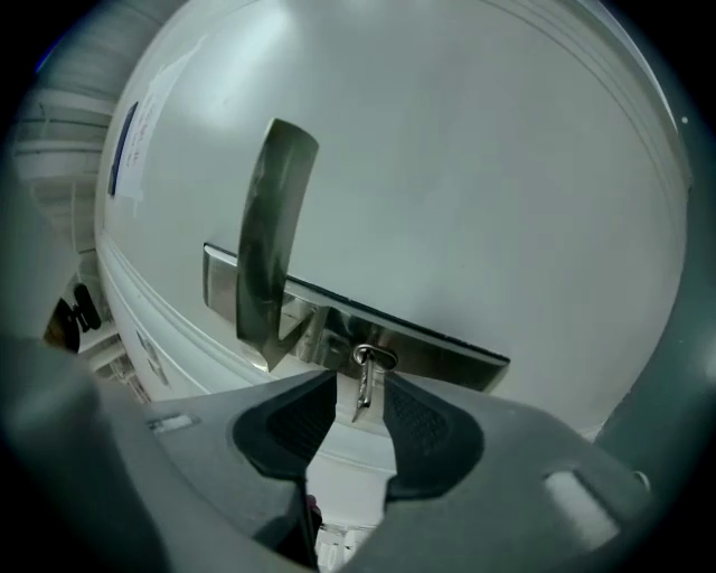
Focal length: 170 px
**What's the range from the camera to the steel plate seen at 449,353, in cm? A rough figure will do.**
Approx. 12 cm

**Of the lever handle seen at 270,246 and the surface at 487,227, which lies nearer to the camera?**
The lever handle seen at 270,246

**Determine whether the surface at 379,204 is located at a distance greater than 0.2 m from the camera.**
Nope

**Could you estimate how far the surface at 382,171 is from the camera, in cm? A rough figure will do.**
Approx. 10 cm

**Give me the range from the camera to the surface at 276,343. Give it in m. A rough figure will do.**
Approx. 0.09 m

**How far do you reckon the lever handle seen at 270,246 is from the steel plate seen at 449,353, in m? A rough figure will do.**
Approx. 0.14 m

